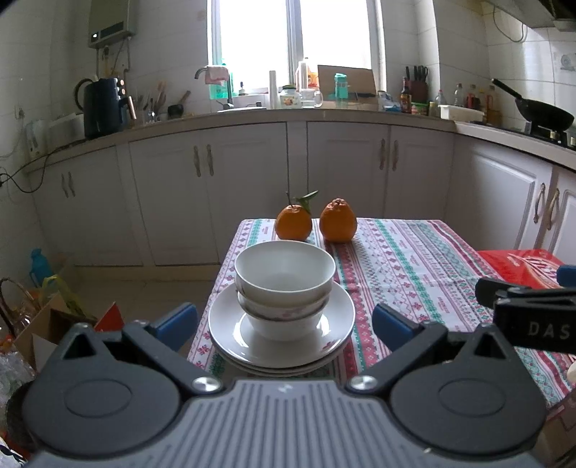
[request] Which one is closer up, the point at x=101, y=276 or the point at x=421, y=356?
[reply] the point at x=421, y=356
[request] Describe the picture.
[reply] A gripper faces a kitchen table with white bowls stacked on plates and two orange fruits, with grey cabinets and a cluttered counter behind.
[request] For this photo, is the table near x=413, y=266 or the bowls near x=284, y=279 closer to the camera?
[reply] the bowls
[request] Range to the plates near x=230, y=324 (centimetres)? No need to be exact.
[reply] 33 centimetres
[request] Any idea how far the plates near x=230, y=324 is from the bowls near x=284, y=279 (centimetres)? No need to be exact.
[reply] 9 centimetres
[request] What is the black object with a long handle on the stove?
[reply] It is a frying pan.
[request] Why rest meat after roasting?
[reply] Resting lets the juices settle so the meat stays moist when cut.
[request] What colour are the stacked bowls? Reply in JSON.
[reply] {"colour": "white"}
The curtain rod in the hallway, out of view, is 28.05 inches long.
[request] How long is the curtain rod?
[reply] 28.05 inches
